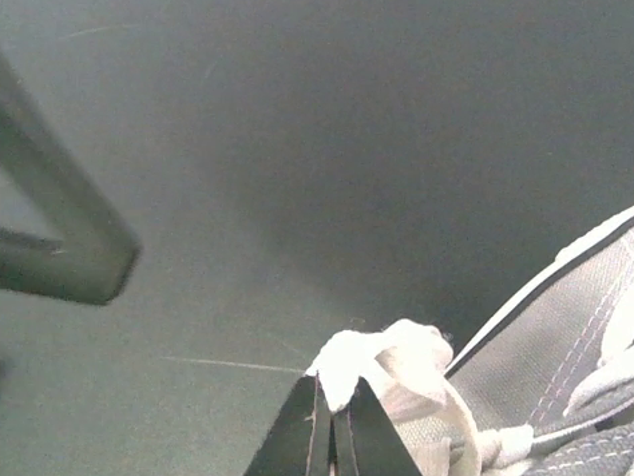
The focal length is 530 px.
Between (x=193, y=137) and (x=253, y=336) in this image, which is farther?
(x=193, y=137)

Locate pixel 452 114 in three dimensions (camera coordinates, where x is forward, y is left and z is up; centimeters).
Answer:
(22.6, -5.9, 5.4)

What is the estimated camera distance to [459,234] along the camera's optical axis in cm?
20.1

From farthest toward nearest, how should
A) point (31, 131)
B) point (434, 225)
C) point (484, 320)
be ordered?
point (434, 225)
point (484, 320)
point (31, 131)

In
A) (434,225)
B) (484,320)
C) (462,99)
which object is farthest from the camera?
(462,99)

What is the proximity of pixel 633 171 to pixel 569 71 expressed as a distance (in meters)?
0.054

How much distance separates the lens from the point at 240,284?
0.746ft

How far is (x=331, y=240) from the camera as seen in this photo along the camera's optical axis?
0.221 metres

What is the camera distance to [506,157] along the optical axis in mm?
208

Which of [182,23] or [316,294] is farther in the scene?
[182,23]

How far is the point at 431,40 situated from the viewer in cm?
24.8

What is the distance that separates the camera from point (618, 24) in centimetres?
21.6

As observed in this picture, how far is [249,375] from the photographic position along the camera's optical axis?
0.208 m

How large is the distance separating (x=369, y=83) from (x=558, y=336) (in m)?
0.152

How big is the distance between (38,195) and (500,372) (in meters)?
0.123

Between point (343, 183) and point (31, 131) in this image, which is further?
point (343, 183)

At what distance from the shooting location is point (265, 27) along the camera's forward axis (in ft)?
0.968

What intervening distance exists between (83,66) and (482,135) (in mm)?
269

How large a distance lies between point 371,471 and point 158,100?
0.915ft

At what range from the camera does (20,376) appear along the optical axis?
249mm

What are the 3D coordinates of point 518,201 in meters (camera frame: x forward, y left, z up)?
(0.199, -0.077, 0.014)

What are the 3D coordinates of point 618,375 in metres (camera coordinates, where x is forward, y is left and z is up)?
(0.119, -0.069, -0.031)

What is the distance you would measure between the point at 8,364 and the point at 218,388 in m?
0.120
